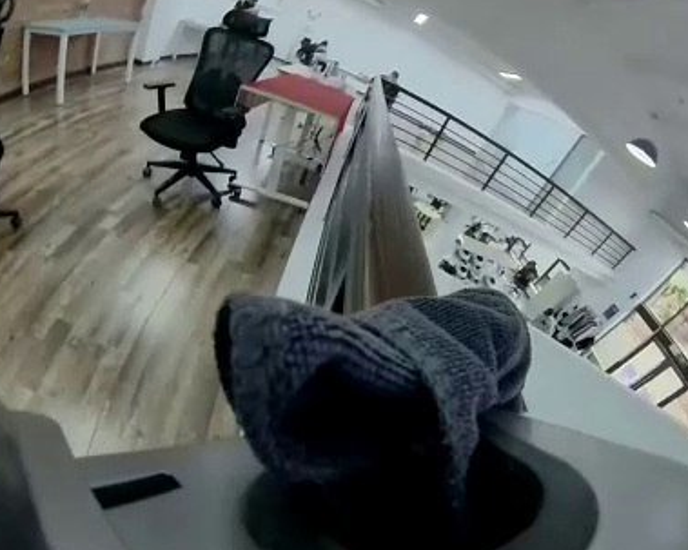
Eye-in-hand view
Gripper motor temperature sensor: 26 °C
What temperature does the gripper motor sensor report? The gripper motor sensor reports a temperature of 26 °C.
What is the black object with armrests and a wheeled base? It is an office chair.
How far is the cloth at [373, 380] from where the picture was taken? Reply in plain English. 0.07 m, roughly.
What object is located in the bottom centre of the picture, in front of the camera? It is a dark grey knitted fabric item.
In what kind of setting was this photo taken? An indoor office or workspace.
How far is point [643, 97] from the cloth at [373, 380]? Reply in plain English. About 5.10 m.
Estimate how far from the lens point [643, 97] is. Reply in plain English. Estimated at 1.91 m.
